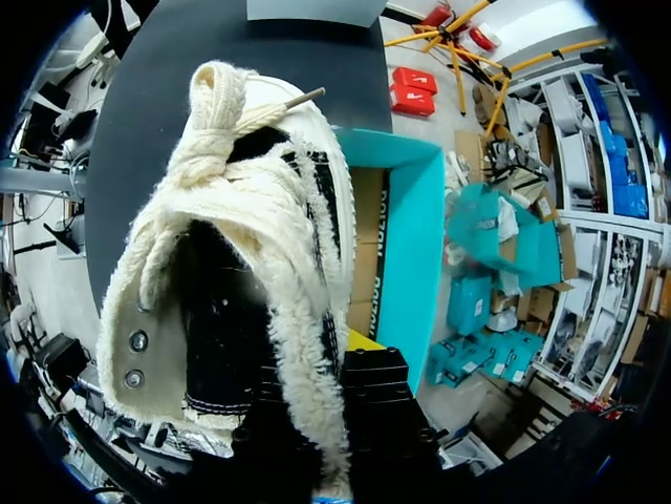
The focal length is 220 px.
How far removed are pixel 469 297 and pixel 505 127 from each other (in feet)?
4.93

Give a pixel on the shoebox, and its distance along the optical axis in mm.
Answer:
(405, 253), 321 mm

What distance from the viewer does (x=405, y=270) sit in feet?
1.05

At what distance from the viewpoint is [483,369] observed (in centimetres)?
123.4

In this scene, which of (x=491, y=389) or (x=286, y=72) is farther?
(x=491, y=389)

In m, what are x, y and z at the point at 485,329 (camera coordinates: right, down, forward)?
(1.147, 0.610, 1.348)

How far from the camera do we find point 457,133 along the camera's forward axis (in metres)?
1.23

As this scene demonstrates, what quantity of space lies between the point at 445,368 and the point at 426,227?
59.66 inches

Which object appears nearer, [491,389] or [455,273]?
[455,273]

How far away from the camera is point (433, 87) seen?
1075mm

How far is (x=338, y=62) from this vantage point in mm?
333

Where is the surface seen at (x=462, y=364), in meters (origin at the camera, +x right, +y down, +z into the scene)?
(0.866, 0.791, 1.197)

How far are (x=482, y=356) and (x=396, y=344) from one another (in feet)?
4.68

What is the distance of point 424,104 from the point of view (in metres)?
1.09

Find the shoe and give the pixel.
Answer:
(241, 242)

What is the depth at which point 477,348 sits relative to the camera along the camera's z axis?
1303 mm

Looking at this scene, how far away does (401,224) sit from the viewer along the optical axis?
33.0 cm

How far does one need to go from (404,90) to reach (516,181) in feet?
2.95
